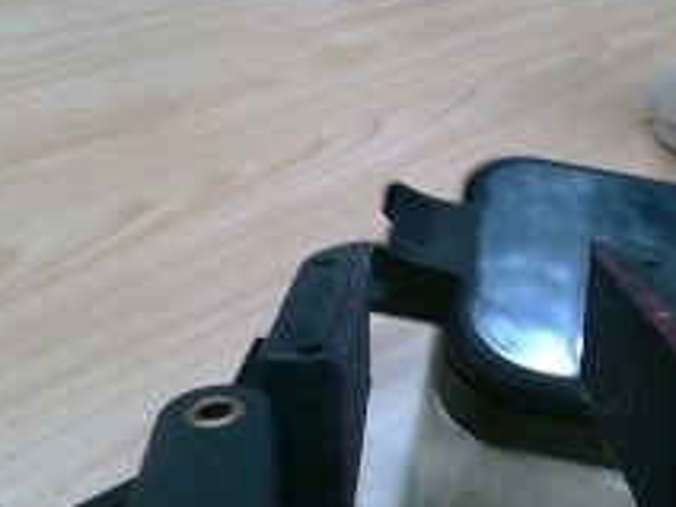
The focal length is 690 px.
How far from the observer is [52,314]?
24.0 centimetres

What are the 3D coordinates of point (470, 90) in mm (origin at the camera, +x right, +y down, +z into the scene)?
(71, -86, 363)

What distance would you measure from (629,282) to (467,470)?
3.12 inches

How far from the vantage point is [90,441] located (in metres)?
0.206

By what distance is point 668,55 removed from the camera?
410 millimetres

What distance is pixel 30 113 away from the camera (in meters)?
0.326

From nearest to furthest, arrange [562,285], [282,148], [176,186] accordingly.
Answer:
[562,285], [176,186], [282,148]

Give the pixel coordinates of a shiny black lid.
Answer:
(534, 279)

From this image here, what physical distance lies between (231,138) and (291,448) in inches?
10.12

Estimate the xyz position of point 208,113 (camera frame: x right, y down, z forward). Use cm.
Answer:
(-5.9, -6.6, 33.4)

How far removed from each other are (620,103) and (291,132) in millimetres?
180

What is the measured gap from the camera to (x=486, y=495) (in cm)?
15.6

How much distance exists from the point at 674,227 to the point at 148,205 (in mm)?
199

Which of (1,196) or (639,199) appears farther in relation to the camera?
(1,196)

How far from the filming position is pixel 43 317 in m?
0.240

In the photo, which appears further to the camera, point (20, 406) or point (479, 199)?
point (20, 406)

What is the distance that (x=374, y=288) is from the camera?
13.6 centimetres

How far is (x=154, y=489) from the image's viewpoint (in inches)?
2.37
